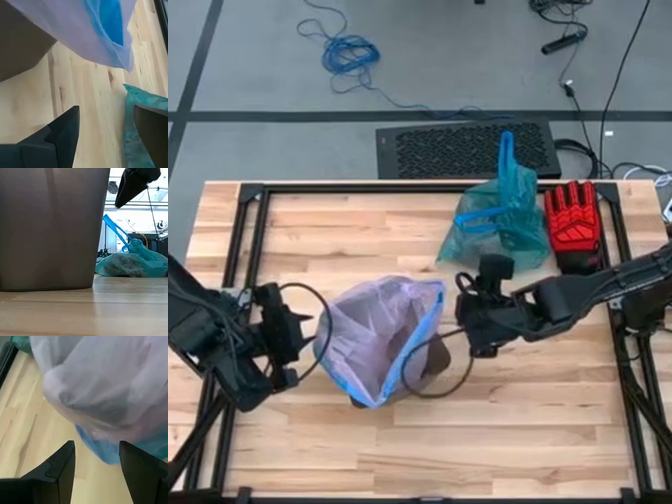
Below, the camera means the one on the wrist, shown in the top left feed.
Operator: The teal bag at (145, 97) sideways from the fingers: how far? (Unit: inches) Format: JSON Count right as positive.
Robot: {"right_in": 4}
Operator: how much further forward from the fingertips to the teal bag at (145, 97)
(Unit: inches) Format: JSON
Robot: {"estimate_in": 7}
